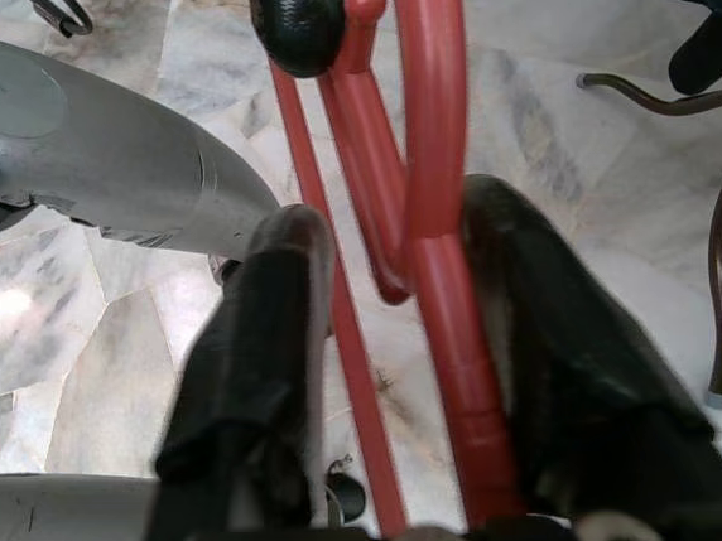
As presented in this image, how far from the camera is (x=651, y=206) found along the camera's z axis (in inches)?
35.40

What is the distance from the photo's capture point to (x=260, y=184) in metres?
0.40

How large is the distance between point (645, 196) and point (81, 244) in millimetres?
1067

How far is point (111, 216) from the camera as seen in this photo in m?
0.29

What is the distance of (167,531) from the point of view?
0.198ft

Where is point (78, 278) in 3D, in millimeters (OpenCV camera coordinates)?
(-551, 14, 982)

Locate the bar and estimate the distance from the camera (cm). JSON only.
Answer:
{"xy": [433, 119], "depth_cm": 6.6}

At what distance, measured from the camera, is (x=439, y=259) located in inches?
2.94

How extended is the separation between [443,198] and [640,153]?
3.324 ft

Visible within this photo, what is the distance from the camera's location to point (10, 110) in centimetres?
23.4

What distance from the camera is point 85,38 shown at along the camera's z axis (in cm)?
110.6

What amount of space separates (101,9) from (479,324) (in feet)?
4.49

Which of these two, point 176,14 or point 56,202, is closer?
point 56,202

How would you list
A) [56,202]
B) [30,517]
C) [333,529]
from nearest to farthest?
[333,529] → [30,517] → [56,202]

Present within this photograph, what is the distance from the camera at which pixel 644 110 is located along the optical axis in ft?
3.16

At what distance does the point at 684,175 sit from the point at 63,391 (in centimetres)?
116.3

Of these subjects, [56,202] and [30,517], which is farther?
[56,202]

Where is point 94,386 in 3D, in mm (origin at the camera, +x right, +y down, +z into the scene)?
(-474, 206, 896)
